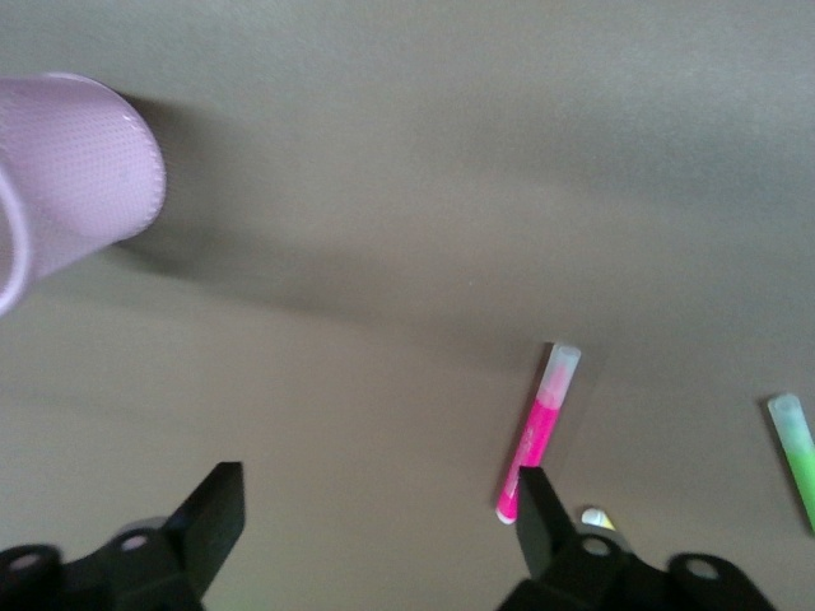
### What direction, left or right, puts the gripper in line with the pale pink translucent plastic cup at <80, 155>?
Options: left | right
left

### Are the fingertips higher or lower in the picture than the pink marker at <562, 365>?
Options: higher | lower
lower

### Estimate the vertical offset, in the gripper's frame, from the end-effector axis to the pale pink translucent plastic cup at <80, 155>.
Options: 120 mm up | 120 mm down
120 mm up

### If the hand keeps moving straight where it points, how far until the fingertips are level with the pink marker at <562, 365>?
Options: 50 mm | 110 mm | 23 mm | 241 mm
110 mm

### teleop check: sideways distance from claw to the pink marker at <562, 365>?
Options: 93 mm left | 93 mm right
93 mm right

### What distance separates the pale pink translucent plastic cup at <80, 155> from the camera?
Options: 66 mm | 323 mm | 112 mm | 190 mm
190 mm

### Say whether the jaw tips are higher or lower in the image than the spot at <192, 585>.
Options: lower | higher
higher

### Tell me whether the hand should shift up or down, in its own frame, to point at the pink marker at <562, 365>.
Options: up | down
up

